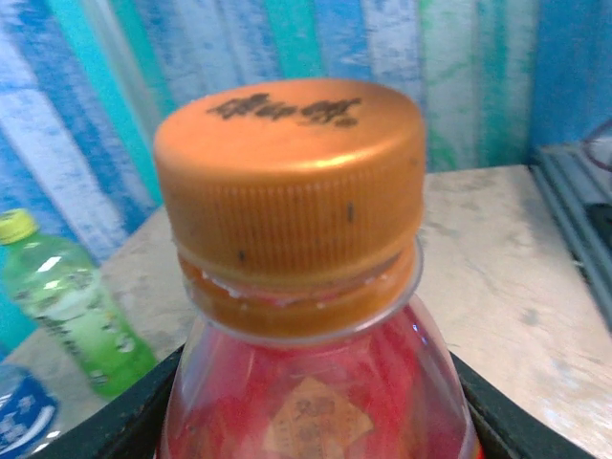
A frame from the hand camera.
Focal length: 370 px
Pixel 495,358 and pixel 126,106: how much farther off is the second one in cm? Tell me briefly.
Depth-wise, pixel 126,106 exceeds pixel 495,358 by 41.9 centimetres.
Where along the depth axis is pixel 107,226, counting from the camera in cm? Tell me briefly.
The camera is separated from pixel 107,226 by 69.7 centimetres.
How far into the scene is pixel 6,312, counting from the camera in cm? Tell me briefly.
The range from the camera to pixel 6,312 is 52.4 centimetres.
